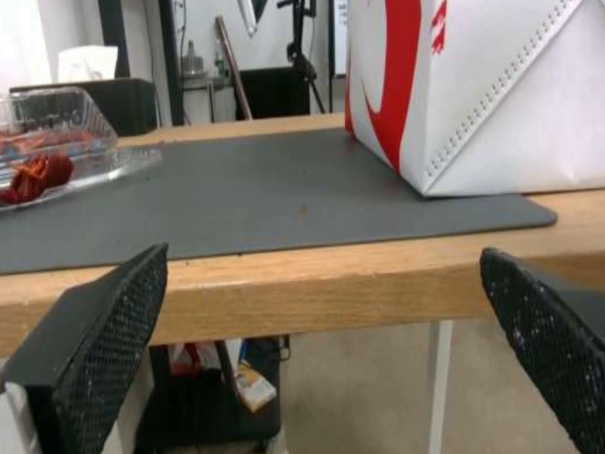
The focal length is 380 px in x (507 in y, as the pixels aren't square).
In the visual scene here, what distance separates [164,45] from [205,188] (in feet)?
3.754

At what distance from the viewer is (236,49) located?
2.697m

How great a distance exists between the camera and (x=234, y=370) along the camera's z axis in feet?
4.025

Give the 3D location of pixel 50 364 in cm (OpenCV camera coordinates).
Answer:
(-4.7, 1.9, 6.8)

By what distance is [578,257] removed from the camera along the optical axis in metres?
0.173

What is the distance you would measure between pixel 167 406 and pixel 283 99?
1.806 meters

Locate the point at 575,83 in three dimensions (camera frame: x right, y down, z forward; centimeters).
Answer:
(16.7, -6.6, 23.4)

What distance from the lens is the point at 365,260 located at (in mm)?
182

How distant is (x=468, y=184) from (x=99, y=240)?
0.230 meters

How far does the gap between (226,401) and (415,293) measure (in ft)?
3.778

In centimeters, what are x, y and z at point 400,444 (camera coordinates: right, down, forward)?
(29.6, 49.6, 113.3)

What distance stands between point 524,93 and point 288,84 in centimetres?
244.9

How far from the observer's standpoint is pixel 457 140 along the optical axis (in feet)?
0.766

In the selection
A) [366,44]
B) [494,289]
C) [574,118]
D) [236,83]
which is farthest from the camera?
[236,83]

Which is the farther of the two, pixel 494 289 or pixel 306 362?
pixel 306 362

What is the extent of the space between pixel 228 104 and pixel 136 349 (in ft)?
7.675

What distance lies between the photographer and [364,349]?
4.969 ft

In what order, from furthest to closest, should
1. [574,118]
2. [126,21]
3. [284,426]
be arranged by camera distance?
[284,426], [126,21], [574,118]

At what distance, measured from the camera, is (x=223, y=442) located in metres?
1.106

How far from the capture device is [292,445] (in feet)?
3.751

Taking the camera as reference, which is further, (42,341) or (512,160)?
(512,160)

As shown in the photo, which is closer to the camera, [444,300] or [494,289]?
[494,289]

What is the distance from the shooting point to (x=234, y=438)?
1.104 m
